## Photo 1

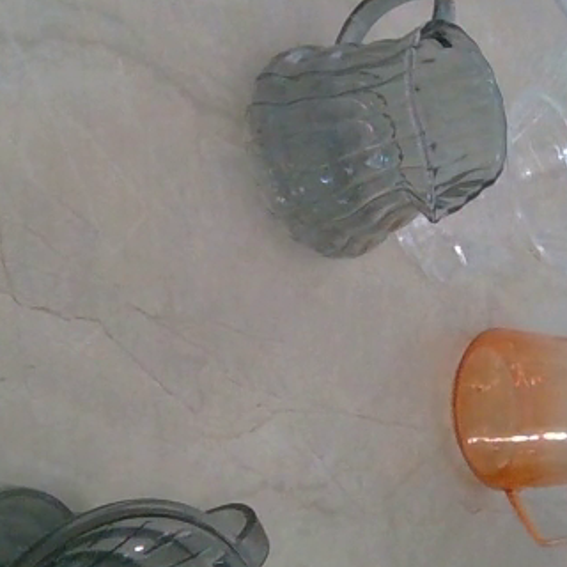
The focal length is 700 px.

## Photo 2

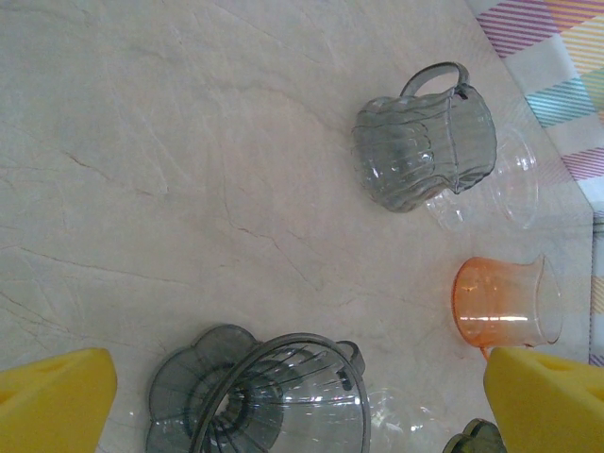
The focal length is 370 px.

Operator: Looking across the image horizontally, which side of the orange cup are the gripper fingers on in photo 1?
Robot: Left
